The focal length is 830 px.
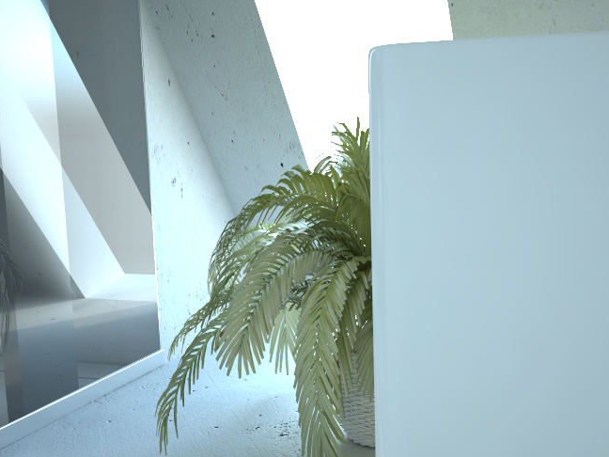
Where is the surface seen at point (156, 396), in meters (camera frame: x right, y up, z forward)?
(-0.49, -0.56, 2.80)

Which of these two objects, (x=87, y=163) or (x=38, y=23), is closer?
(x=38, y=23)

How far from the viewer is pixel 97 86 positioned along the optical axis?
279cm

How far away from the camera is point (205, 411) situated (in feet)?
8.61

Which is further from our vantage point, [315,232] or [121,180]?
[121,180]

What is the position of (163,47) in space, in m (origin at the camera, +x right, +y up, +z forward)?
(-0.52, 0.67, 3.15)

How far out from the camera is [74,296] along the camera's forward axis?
8.82 ft

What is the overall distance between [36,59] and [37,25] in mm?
99

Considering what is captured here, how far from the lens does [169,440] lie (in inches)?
94.2

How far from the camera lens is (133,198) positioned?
299 centimetres

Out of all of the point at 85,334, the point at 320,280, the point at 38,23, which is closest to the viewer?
the point at 320,280

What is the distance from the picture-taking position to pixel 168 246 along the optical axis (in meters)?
3.20

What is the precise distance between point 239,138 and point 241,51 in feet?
1.37

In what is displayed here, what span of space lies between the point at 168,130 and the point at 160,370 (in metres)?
0.90

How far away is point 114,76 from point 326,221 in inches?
42.9

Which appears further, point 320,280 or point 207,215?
point 207,215

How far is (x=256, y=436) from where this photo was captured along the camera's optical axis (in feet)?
7.83

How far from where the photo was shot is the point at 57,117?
8.57ft

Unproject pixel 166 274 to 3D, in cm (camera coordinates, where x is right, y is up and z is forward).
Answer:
(-52, -17, 319)

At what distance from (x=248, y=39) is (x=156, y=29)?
1.16 ft

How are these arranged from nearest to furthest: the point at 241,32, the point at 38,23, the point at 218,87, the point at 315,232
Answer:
the point at 315,232, the point at 38,23, the point at 241,32, the point at 218,87

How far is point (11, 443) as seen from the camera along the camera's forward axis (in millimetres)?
2429

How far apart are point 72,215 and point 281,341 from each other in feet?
2.55
